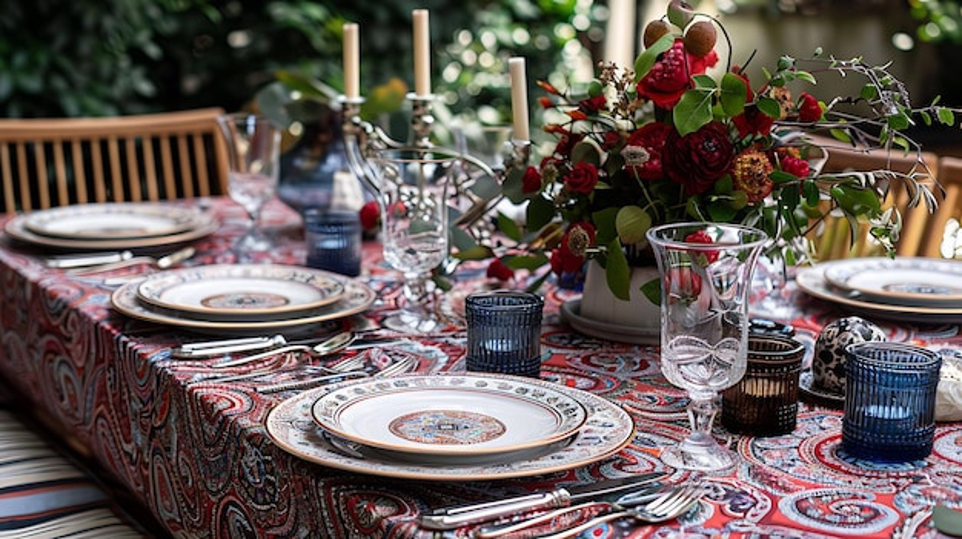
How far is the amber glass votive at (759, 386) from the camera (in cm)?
107.3
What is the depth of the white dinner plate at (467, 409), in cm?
105.3
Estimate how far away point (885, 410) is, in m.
1.008
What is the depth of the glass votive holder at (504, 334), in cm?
122.5
